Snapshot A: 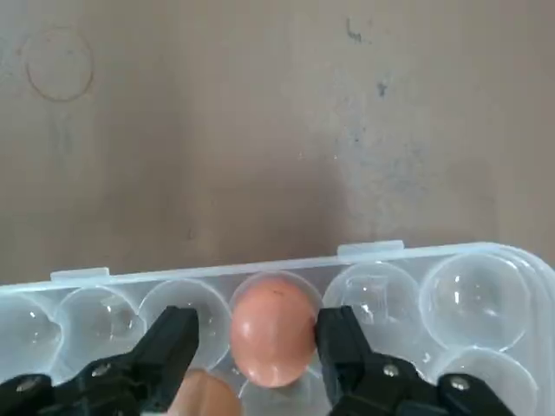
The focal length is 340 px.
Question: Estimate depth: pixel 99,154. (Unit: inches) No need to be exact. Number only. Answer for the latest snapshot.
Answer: 8

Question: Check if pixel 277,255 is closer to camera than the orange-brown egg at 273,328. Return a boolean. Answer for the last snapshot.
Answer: False

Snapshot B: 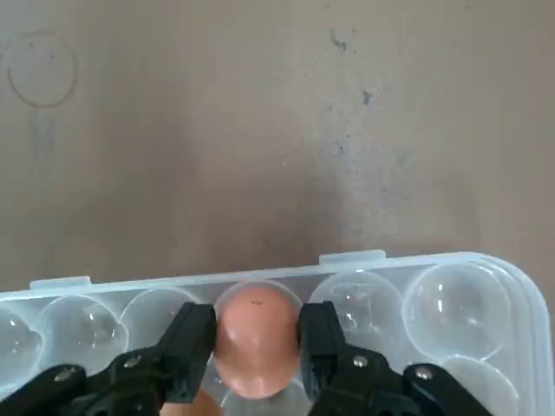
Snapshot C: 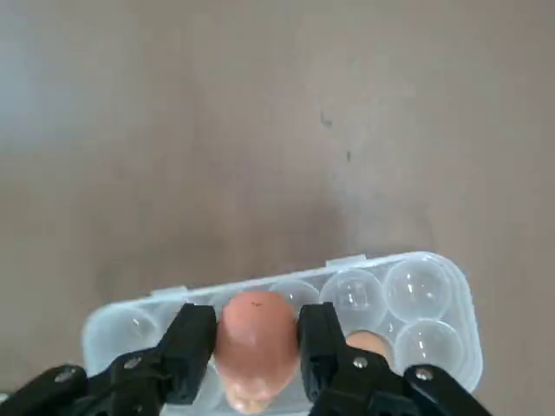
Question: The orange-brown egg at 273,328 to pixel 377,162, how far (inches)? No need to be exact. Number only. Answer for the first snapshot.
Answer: 4

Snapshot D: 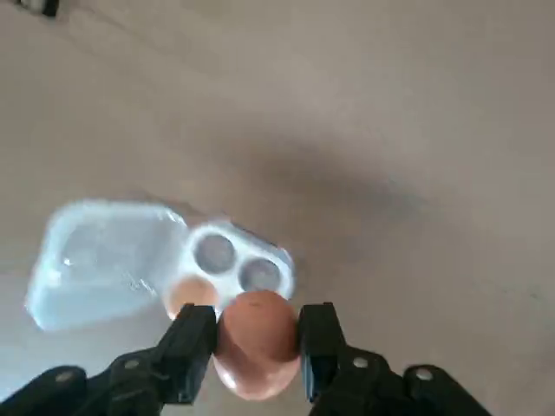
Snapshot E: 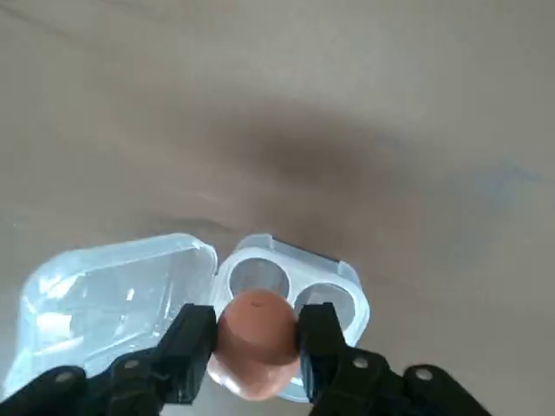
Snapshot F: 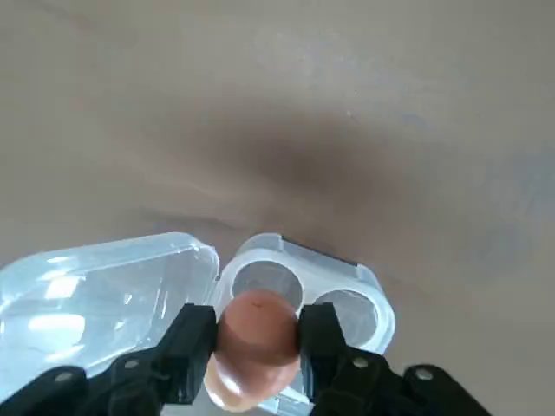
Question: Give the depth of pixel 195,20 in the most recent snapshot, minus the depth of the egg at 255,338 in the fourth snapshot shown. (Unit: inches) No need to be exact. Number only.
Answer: 2

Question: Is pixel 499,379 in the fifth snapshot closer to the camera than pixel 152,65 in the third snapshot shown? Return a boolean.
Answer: True

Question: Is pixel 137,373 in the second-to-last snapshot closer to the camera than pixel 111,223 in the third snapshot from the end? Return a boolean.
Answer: True

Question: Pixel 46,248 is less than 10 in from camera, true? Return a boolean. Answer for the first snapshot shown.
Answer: True

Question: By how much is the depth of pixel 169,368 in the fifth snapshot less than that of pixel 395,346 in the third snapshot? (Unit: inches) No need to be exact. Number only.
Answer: 6

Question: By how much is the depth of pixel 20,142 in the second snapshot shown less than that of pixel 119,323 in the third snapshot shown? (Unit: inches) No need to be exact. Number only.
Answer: 4

